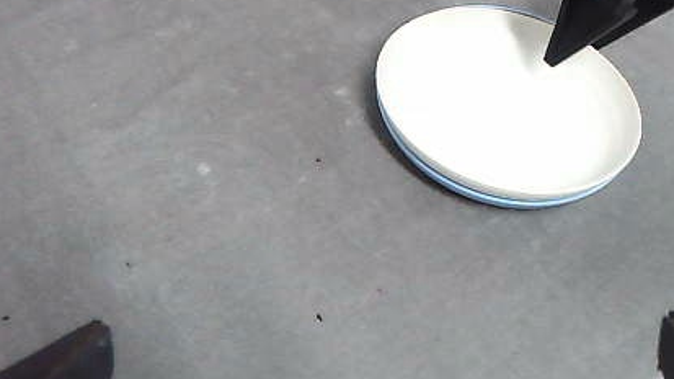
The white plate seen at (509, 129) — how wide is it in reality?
20cm
